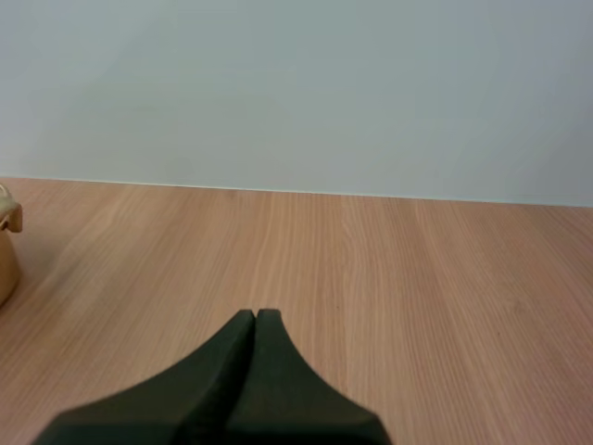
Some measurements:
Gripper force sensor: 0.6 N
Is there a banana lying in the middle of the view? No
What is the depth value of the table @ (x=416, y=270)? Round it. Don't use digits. Thirty-three centimetres
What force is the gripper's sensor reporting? 0.6 N
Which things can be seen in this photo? A wooden table, a pale wall, a gripper and a partly visible tan object
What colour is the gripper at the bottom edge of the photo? Black
